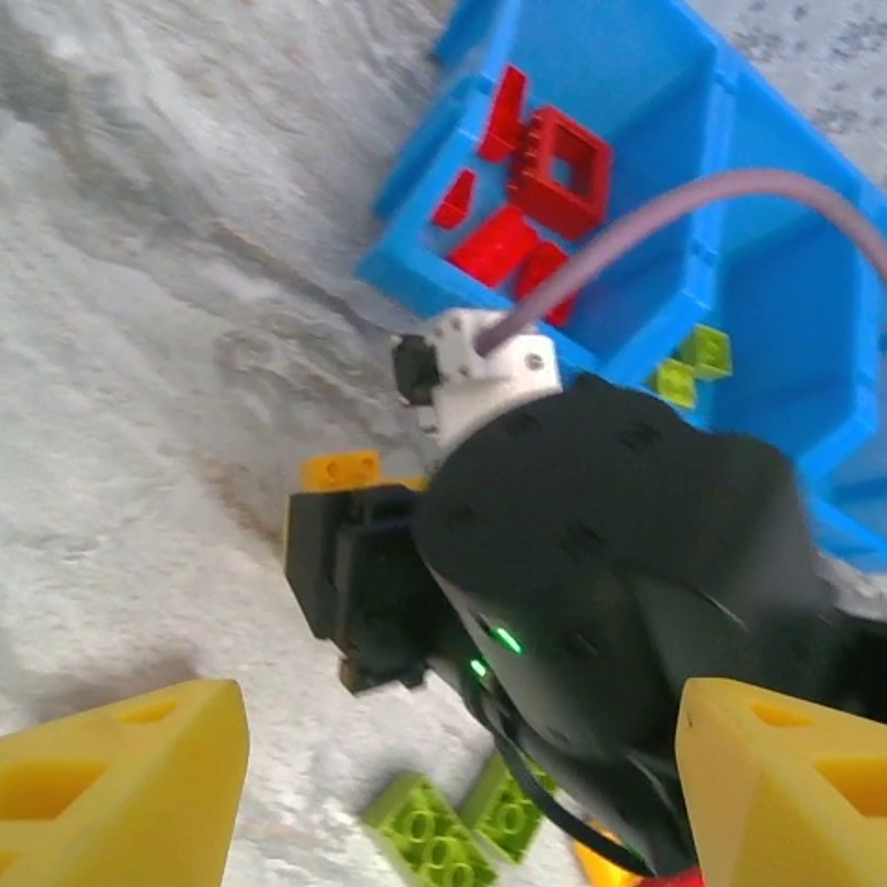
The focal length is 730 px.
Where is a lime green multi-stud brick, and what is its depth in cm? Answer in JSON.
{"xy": [499, 810], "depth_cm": 34.9}
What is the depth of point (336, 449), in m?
0.371
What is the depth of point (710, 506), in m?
0.121
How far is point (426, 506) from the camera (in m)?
0.149
